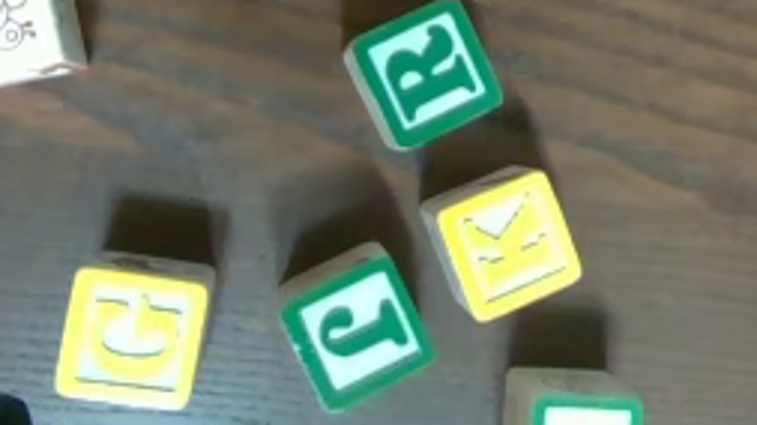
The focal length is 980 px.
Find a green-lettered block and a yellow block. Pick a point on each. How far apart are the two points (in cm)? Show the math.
Green-lettered block: at (417, 61), depth ~ 24.0 cm
Yellow block: at (139, 303), depth ~ 22.4 cm
Difference across the image ~ 8.5 cm
Depth difference = 24.0 - 22.4 = 1.6 cm
Total distance = sqrt(difference across the image**2 + depth difference**2) = sqrt(8.5**2 + 1.6**2) = 8.6 cm
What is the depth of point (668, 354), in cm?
28.5
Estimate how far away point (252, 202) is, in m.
0.260
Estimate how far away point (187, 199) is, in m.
0.256
